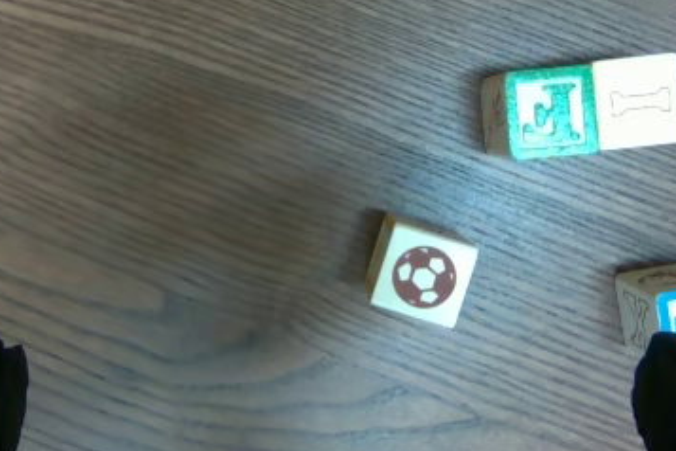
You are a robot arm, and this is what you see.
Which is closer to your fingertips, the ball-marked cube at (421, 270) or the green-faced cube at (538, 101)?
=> the ball-marked cube
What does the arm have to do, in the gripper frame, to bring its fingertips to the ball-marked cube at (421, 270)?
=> right: 1.6 inches; down: 2.3 inches; forward: 4.0 inches
